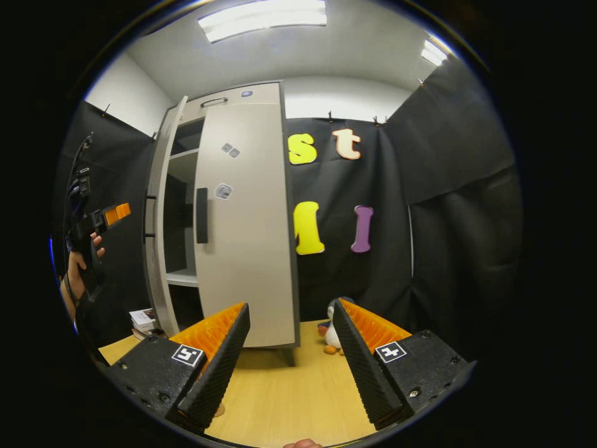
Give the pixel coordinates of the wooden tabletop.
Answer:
(285, 392)

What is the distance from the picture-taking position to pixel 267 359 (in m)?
0.459

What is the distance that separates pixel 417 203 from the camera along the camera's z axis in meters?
0.932

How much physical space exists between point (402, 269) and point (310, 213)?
681 millimetres

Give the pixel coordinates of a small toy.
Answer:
(331,333)

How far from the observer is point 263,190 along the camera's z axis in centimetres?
42.9

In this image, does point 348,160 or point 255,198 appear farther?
point 348,160

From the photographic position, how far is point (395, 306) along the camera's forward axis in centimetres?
95.8

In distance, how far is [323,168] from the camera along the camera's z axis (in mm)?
980

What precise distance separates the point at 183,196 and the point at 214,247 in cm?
56.8

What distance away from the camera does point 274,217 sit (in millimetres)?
423

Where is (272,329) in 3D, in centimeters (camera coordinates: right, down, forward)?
(-5.9, 28.0, 37.4)

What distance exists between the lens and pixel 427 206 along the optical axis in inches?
33.89

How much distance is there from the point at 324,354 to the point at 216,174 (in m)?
0.681

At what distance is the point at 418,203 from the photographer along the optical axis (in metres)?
0.926

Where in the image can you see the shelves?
(182, 277)

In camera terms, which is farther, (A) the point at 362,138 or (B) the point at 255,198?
(A) the point at 362,138

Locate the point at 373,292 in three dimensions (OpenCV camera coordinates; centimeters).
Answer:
(44.3, 43.4, 95.8)

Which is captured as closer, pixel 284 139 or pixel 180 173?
pixel 284 139

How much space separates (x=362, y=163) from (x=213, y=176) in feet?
2.897
